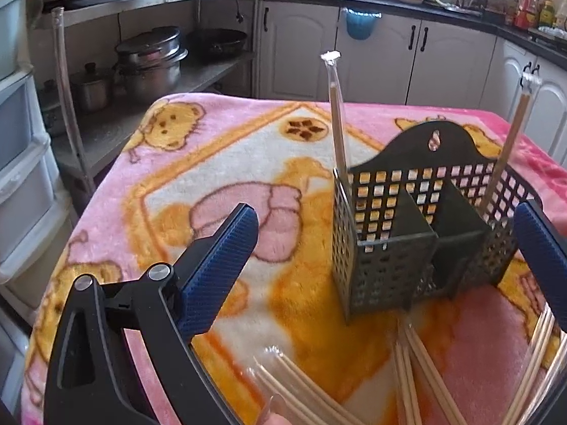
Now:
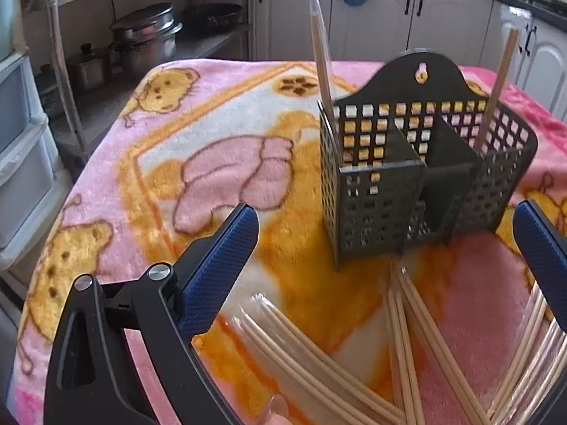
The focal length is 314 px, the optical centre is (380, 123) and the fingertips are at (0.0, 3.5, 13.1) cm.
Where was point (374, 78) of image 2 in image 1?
[389, 146]
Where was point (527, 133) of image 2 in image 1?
[533, 196]
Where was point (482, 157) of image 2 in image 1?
[490, 225]
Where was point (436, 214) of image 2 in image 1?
[443, 274]
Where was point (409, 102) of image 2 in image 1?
[421, 168]
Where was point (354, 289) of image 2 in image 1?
[363, 343]
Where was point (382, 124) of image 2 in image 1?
[394, 188]
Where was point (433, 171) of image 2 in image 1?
[444, 240]
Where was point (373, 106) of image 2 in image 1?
[386, 173]
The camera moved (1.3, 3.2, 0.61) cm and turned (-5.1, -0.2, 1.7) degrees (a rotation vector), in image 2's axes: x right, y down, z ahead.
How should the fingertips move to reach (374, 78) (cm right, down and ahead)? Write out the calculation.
Same point in image 1: (389, 146)
Lens distortion: small
Without the rotation = (389, 146) rotated by (5.1, 0.2, -1.7) degrees = (390, 118)
Disparity in y = 118 − 78 = 40 px
Pixels from centre = 118 − 123 = -5 px
Depth = (focal length × move down − pixels from centre × move ahead) / disparity = (314 × 3.2 − (-5) × 0.61) / 40 = (1004.8 − (-3.05)) / 40 = 1007.85 / 40 = 25.2 cm
Right of the camera = (x − centre x) × depth / focal length = (374 − 380) × 25.2 / 314 = -0.5 cm
Down from the camera = (y − centre y) × depth / focal length = (78 − 123) × 25.2 / 314 = -3.6 cm
From the fingertips = (right, down, depth) − fingertips = (-0.5, -3.6, 25.2) − (0.0, 3.5, 13.1) = (-0.5, -7.1, 12.1) cm
Between the fingers? no
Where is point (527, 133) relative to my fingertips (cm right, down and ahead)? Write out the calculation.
Same point in image 1: (533, 196)
Lens distortion: too large to triangulate
Depth ≈ 27.4 cm
Right of the camera ≈ 14.0 cm
Down from the camera ≈ 1.0 cm
From the fingertips = (right, down, depth) − fingertips = (14.0, 1.0, 27.4) − (0.0, 3.5, 13.1) = (14.0, -2.5, 14.3) cm
Between the fingers? no
